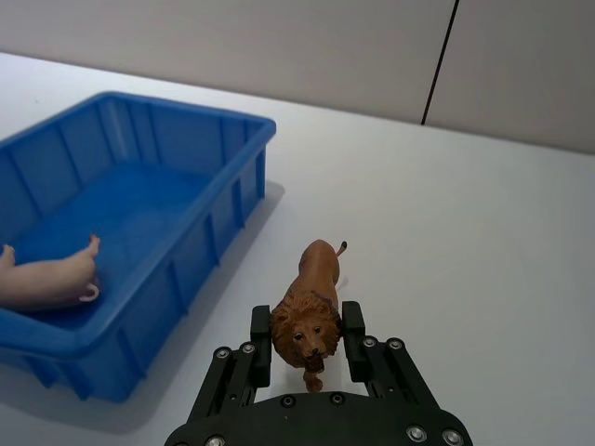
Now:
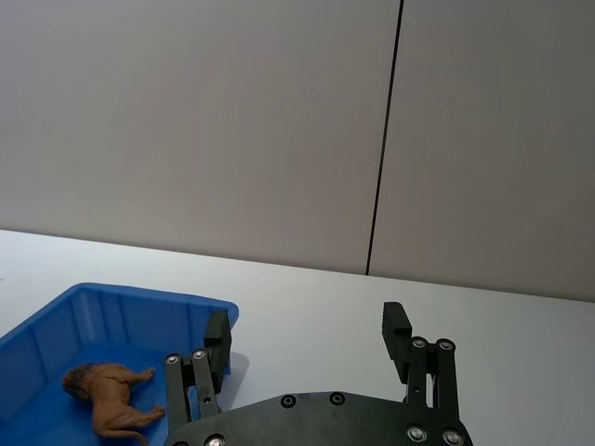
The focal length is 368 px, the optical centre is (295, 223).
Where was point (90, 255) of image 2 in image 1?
[123, 86]
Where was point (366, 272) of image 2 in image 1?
[422, 121]
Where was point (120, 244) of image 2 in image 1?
[154, 79]
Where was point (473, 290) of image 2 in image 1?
[546, 150]
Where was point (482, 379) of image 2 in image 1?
[542, 232]
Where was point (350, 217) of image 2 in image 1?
[412, 51]
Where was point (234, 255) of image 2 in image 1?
[275, 95]
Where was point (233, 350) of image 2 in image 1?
[269, 178]
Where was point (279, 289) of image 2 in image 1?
[322, 130]
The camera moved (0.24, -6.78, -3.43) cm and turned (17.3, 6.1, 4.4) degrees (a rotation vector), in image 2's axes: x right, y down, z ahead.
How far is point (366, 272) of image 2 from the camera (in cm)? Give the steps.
Same point in image 1: (422, 121)
Lens distortion: small
Corrected for the turn = (422, 121) rotated by (-17.3, -6.1, -4.4) degrees = (372, 229)
Shift in y = 229 - 272 = -43 px
Pixels from centre = 229 - 223 = 6 px
Depth = (focal length * move down - pixels from centre * move ahead) / shift = (368 * (-6.78) - 6 * (-3.43)) / (-43) = (-2495.04 - (-20.58)) / (-43) = -2474.46 / (-43) = 57.5 cm
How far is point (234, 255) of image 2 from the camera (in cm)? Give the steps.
Same point in image 1: (275, 95)
Lens distortion: small
Corrected for the turn = (275, 95) rotated by (-17.3, -6.1, -4.4) degrees = (232, 213)
Shift in y = 213 - 255 = -42 px
Pixels from centre = 213 - 223 = -10 px
Depth = (focal length * move down - pixels from centre * move ahead) / shift = (368 * (-6.78) - (-10) * (-3.43)) / (-42) = (-2495.04 - 34.3) / (-42) = -2529.34 / (-42) = 60.2 cm
